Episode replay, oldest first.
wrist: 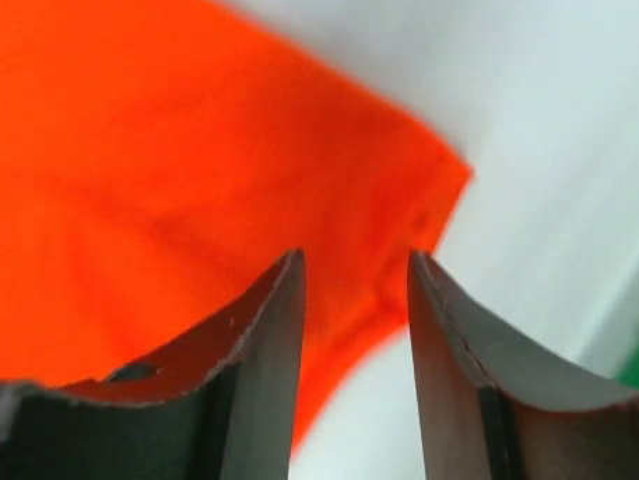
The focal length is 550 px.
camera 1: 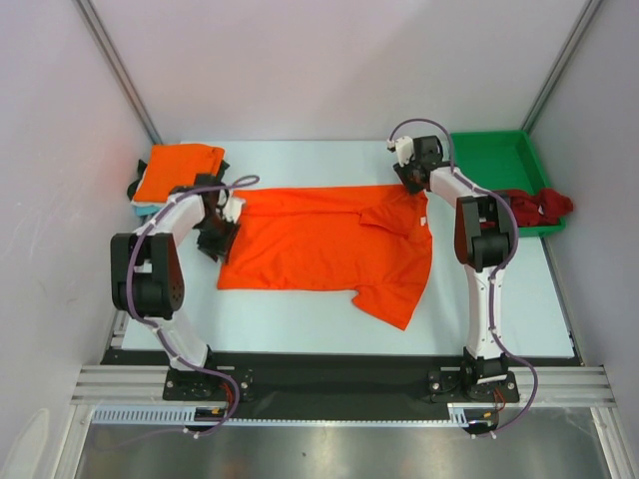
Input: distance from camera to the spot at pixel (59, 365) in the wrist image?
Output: 7.6 in
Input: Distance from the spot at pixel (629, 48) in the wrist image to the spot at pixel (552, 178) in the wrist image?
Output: 2.4 in
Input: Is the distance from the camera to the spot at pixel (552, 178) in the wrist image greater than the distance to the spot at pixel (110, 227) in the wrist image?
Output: yes
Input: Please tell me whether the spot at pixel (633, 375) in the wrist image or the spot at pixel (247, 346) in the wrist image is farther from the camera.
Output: the spot at pixel (633, 375) in the wrist image
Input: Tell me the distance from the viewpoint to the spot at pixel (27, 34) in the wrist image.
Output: 6.6 in
